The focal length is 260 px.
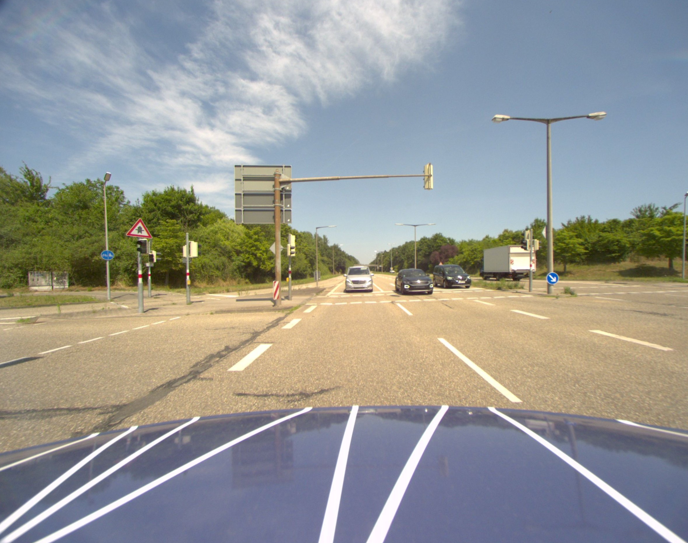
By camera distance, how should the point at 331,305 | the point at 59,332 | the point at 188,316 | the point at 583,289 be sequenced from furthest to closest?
the point at 583,289
the point at 331,305
the point at 188,316
the point at 59,332

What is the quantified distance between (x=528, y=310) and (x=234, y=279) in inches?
1185

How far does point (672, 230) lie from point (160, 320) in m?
44.1

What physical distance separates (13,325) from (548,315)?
61.2 feet

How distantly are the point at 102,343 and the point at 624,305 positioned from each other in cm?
1701

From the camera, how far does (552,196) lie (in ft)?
41.6

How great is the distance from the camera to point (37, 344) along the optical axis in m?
6.97

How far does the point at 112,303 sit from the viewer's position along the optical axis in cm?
1673

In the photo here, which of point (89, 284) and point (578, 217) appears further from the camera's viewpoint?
point (578, 217)

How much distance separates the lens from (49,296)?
19.6 m

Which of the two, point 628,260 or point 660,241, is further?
point 628,260

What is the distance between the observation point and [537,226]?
42.4m

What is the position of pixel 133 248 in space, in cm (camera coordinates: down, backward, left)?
(-210, -2474, 1879)

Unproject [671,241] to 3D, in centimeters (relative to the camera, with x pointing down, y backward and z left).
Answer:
(-311, -2633, -3460)

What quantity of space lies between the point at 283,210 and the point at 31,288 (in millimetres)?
22674

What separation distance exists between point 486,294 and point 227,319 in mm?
13650

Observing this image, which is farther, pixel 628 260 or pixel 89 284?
pixel 628 260

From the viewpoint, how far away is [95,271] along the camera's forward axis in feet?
75.1

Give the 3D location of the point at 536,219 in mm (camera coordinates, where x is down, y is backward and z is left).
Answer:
(-10200, -49824, -37599)

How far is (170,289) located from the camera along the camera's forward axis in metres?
25.1

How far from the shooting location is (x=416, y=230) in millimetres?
44369

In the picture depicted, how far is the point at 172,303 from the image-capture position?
1551 centimetres

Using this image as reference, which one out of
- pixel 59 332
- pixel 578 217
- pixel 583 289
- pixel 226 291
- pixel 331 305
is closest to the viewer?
pixel 59 332
